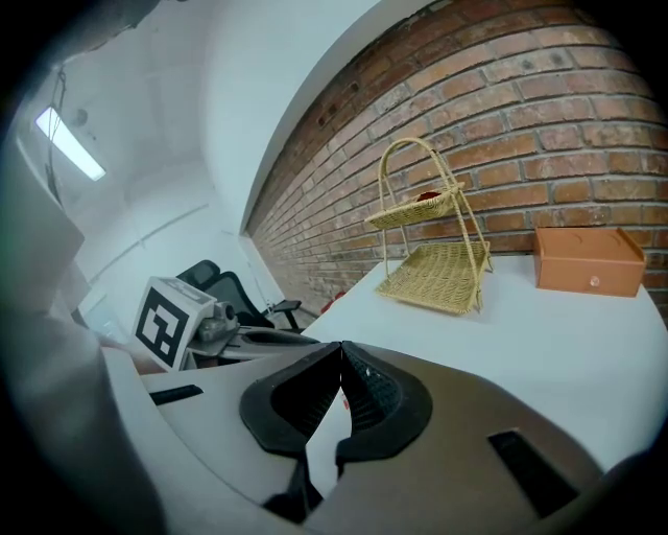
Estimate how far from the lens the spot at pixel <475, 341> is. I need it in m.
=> 0.20 metres
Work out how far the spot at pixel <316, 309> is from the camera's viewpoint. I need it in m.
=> 1.71 metres
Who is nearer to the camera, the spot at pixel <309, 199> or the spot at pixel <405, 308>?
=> the spot at pixel <405, 308>
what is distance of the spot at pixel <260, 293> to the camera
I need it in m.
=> 2.47 metres
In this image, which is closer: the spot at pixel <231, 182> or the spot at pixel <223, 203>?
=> the spot at pixel <231, 182>
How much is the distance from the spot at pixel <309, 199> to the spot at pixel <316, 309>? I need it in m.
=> 1.24 metres
